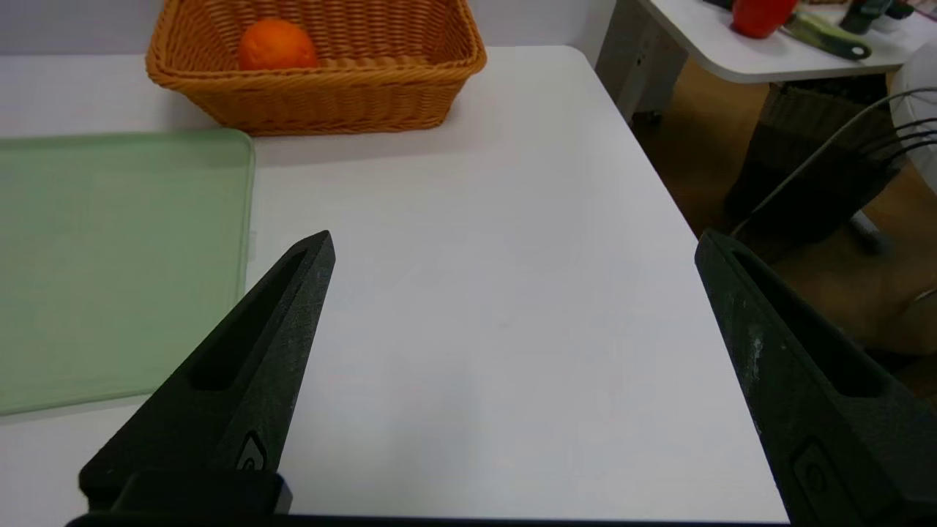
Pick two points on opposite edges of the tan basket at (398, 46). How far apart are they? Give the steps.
Real size ≈ 27.9 cm
Edge pixels: (147, 67), (482, 67)
Size in pixels = 482 - 147 = 335 px
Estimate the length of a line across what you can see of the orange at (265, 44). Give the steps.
Real size ≈ 6.4 cm
Edge pixels: (239, 45), (311, 43)
Size in pixels = sqrt((311 - 239)^2 + (45 - 43)^2) = 72 px
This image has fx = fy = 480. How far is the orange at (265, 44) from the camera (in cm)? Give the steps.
Depth = focal length * real size / size in pixels = 480 * 6.4 / 72 = 42.7 cm
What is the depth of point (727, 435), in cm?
32.8
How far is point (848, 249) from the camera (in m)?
1.526
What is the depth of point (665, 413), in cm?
33.4
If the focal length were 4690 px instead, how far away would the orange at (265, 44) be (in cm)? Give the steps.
Depth = focal length * real size / size in pixels = 4690 * 6.4 / 72 = 416.9 cm
